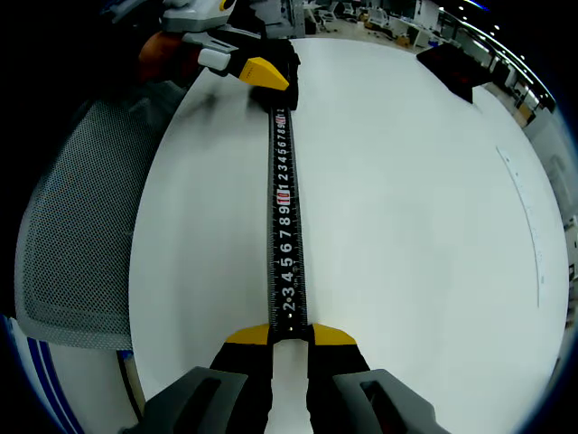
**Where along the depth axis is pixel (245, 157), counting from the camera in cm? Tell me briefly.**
Somewhere near 17.6 cm.

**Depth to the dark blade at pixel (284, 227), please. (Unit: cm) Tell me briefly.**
Depth: 12.6 cm.

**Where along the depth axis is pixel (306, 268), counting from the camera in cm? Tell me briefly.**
About 13.7 cm from the camera.

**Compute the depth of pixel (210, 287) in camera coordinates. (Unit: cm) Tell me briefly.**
13.8 cm.

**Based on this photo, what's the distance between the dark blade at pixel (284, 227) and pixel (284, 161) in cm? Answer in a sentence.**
They're about 5.6 cm apart.

